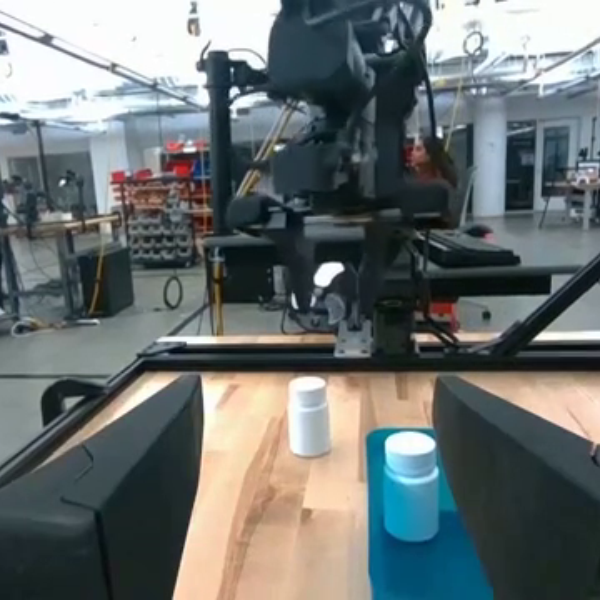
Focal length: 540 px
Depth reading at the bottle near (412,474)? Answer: 15 inches.
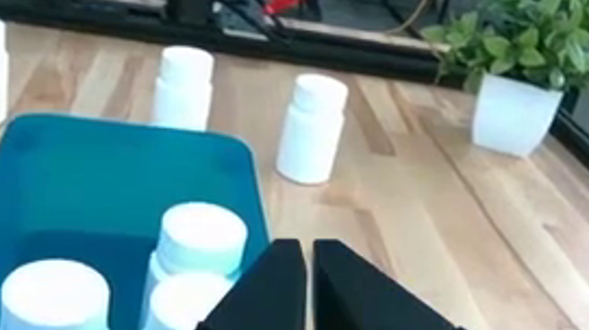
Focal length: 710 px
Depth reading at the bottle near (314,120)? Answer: 19 inches.
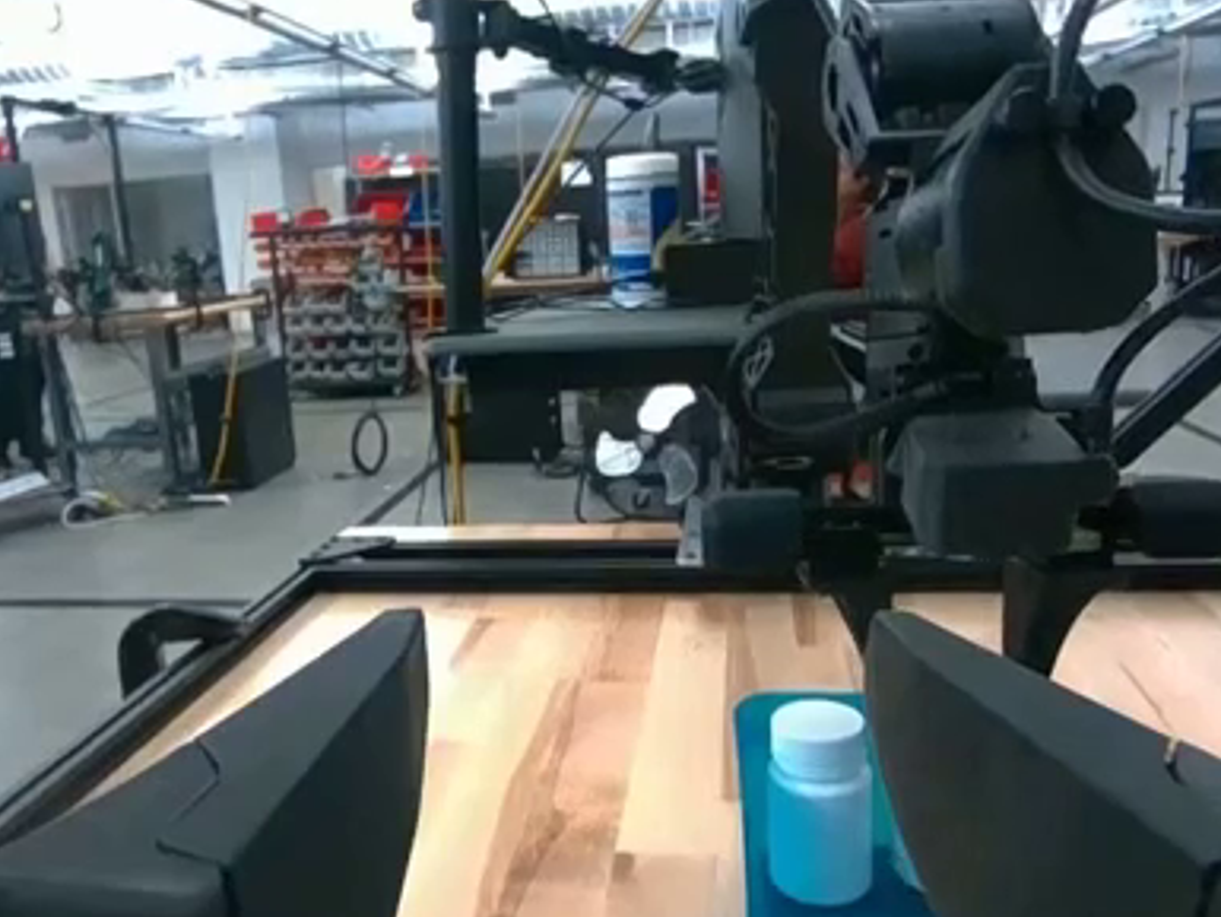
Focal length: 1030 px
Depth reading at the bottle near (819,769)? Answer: 15 inches.
